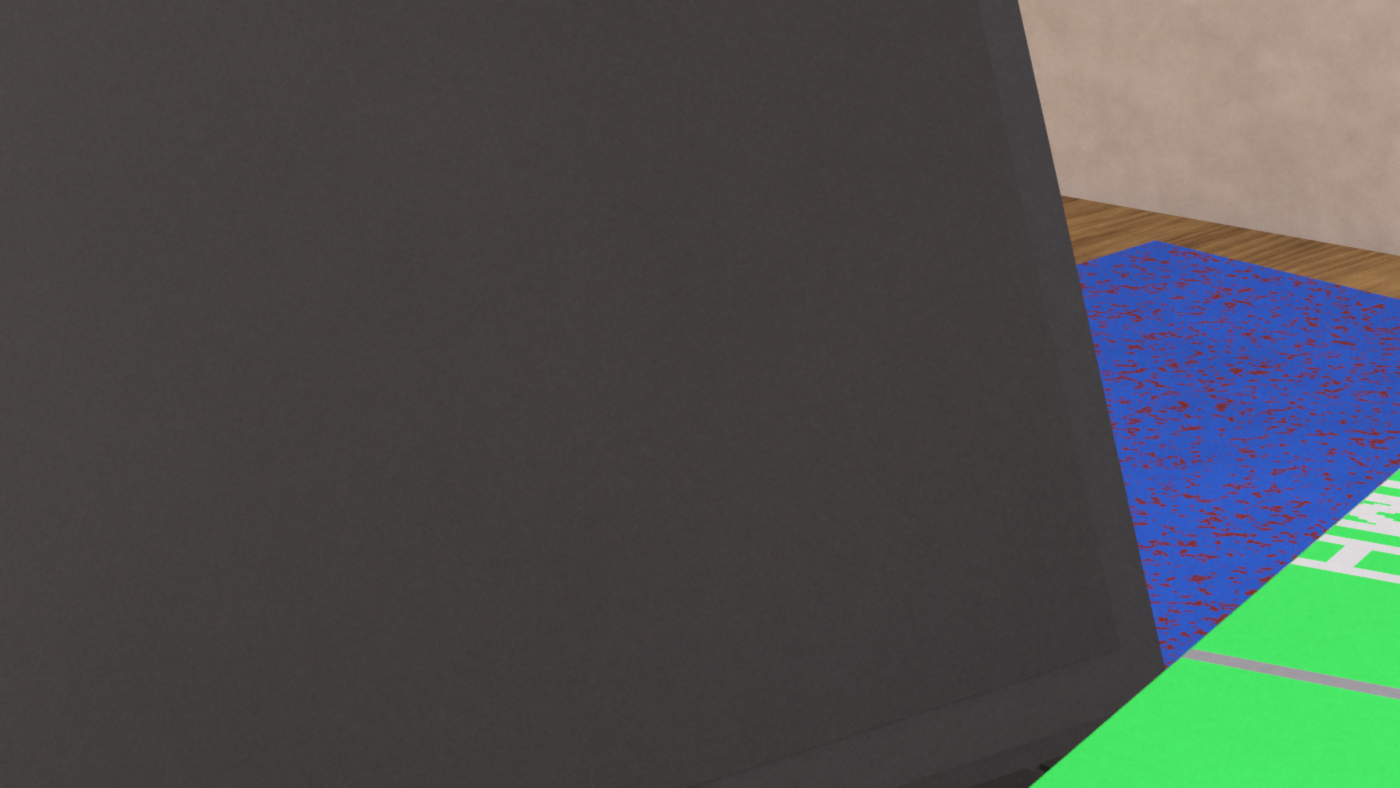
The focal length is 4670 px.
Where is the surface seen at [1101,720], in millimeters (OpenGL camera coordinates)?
(60, -49, -695)

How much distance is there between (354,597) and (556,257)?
60mm

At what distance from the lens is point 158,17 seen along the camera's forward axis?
0.598m

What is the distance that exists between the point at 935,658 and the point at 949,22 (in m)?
0.095

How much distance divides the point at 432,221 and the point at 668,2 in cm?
5.5

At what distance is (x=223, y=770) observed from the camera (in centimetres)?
59.0

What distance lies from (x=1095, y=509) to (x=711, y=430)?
0.077m

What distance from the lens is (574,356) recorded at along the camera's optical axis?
2.090 ft

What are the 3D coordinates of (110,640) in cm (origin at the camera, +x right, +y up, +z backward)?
(-7.3, -3.1, -58.2)

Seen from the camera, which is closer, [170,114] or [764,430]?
[170,114]

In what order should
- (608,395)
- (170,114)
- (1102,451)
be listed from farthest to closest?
(1102,451), (608,395), (170,114)

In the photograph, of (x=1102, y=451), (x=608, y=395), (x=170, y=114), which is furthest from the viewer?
(x=1102, y=451)

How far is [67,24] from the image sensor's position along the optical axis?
1.933ft

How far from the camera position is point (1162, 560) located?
802 mm

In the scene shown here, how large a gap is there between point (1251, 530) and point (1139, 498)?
24 millimetres

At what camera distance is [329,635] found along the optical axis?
60.4 cm

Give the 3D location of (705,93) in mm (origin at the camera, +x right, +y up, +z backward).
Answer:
(1, 42, -659)

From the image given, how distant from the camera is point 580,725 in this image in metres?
0.630

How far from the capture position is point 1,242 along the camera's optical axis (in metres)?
0.579

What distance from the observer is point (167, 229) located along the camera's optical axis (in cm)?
59.5

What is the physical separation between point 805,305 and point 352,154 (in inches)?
3.19

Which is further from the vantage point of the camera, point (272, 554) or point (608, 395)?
point (608, 395)

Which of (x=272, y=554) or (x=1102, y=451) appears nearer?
(x=272, y=554)
